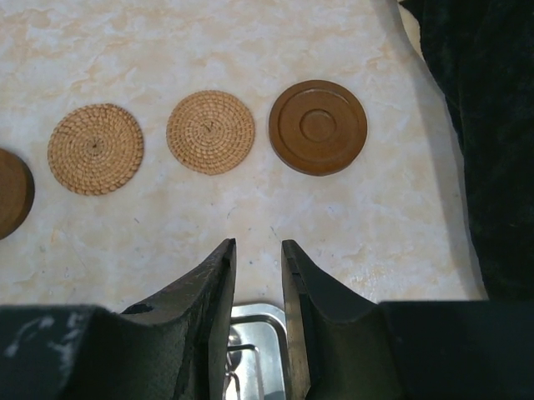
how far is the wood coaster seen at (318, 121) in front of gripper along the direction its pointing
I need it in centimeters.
22.4 cm.
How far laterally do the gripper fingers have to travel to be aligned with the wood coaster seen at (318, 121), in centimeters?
Right 6.2 cm.
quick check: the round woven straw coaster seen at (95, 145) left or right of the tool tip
Left.
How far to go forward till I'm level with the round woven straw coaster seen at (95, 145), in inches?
8.0 in.
